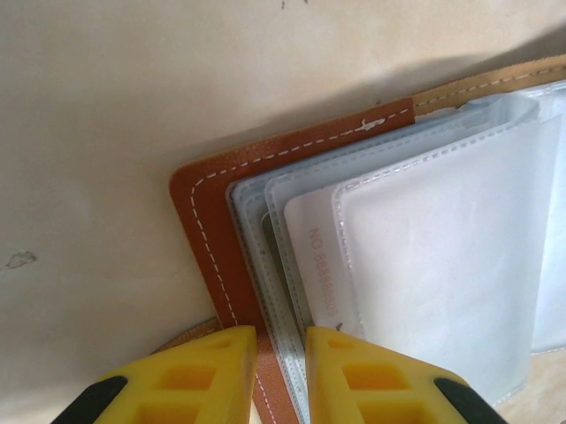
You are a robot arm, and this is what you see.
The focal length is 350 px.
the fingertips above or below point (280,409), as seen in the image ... above
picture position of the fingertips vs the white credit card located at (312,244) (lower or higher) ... lower
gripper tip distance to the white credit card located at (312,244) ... 3.2 centimetres
